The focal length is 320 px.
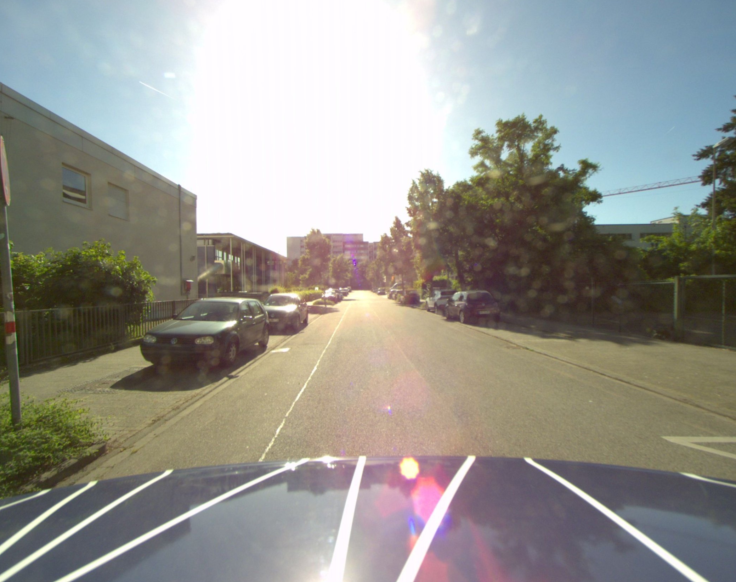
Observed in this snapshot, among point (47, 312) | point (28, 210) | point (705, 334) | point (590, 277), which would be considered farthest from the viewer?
point (590, 277)

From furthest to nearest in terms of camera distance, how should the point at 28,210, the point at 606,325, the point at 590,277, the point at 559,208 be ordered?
the point at 590,277 > the point at 559,208 > the point at 606,325 > the point at 28,210

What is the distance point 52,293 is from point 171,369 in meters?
3.98

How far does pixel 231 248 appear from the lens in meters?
40.1

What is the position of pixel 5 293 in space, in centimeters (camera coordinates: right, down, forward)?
(-975, 6, 853)

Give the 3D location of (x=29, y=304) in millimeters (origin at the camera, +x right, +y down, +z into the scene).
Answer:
(-9070, 357, 8510)

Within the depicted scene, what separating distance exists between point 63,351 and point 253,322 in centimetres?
406

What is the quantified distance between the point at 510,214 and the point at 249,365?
1596 cm

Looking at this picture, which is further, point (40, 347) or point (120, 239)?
point (120, 239)

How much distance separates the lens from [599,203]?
23.0 m

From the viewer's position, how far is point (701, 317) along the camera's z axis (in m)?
17.7

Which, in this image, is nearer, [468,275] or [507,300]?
[507,300]

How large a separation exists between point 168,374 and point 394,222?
1387 inches

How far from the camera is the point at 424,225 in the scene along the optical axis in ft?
73.9

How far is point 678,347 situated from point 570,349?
278 cm

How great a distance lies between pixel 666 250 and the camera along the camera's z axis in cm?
2379

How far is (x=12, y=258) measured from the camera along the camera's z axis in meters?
10.5

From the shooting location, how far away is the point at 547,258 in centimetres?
2033

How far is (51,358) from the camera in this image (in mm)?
6890

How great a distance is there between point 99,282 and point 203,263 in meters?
25.4

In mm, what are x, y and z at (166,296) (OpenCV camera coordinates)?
(-11976, 313, 19069)

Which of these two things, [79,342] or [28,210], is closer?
[79,342]

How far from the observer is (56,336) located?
7.79m
